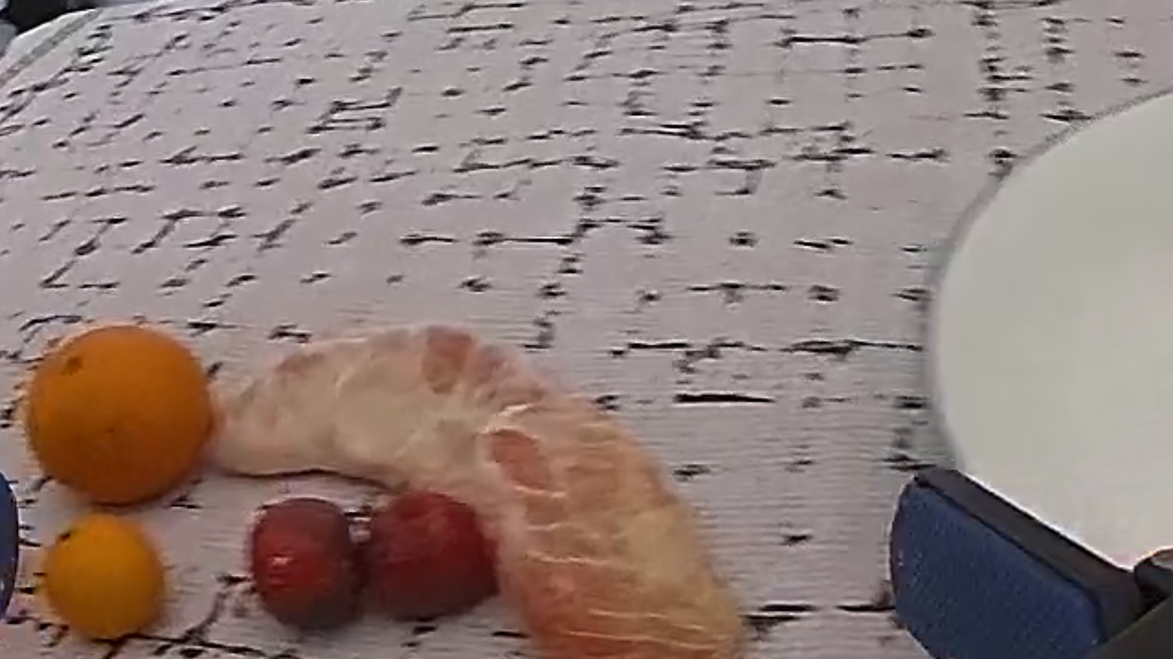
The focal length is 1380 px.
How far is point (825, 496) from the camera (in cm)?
25.2
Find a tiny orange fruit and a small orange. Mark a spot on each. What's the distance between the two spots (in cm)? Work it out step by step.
Tiny orange fruit: at (107, 571), depth ≈ 25.2 cm
Small orange: at (116, 413), depth ≈ 28.6 cm
Offset across the image ≈ 2.6 cm
Depth offset = 28.6 - 25.2 = 3.4 cm
Distance = √(offset across the image² + depth offset²) = √(2.6² + 3.4²) = 4.3 cm
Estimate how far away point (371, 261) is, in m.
0.363
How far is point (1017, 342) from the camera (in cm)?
23.8
